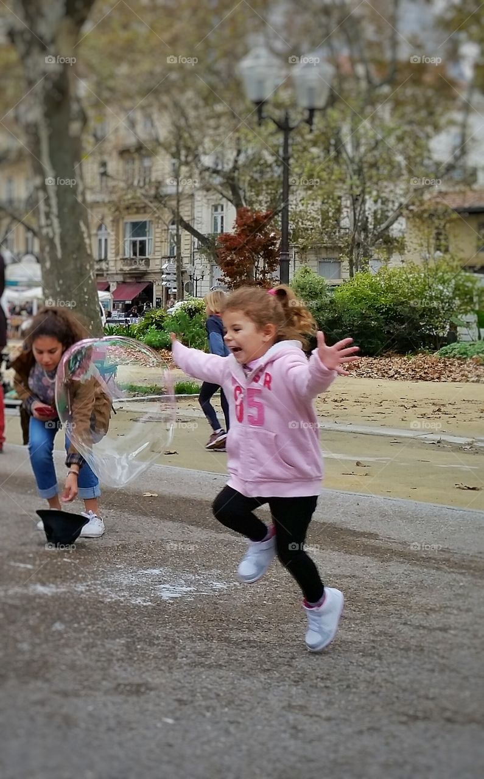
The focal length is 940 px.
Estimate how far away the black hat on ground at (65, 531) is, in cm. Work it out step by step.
Edge pixels: (40, 518), (89, 518)
Physical span ≈ 22.4 cm
Apparent span = 89 − 40 = 49 px
Depth = focal length × physical span / apparent span = 940 × 22.4 / 49 = 429.7 cm
